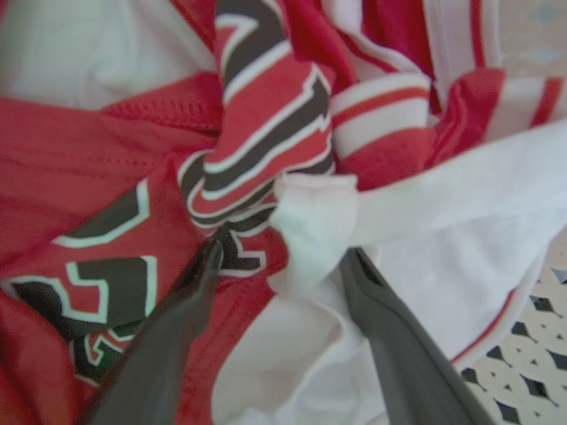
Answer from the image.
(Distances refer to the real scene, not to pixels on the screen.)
Q1. How much distance lies between point (529,369) and point (564,347), point to point?
A1. approximately 0.5 inches

Q2. How far apart, point to point, are point (530,378) and point (538,290)?
A2. approximately 1.2 inches

Q3. Please tell me the depth of point (564,347) as seen from the camera.
A3. approximately 3.7 inches

Q4. Please tell me the depth of point (538,290) as seen from the camera.
A4. approximately 4.1 inches

Q5. Depth of point (566,267) from the viewer?
A5. approximately 3.9 inches

Q6. how far away is point (530,378) from the camera in this shot
A6. approximately 3.8 inches

